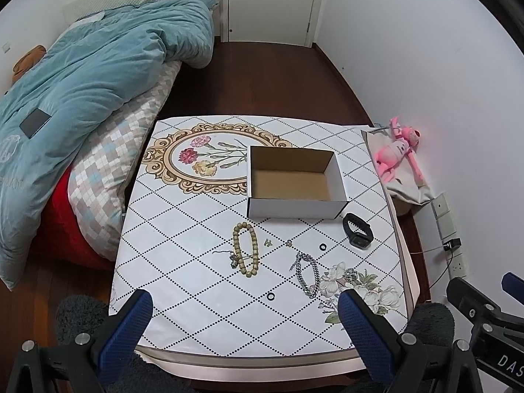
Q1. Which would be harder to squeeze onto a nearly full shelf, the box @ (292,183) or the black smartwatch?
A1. the box

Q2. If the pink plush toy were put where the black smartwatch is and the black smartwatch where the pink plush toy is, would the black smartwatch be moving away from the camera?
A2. yes

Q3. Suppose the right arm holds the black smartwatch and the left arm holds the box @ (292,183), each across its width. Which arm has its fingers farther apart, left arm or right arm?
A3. left arm

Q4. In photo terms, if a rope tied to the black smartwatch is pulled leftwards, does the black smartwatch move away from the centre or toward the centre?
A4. toward the centre

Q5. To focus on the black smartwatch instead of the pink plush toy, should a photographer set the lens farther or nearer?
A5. nearer

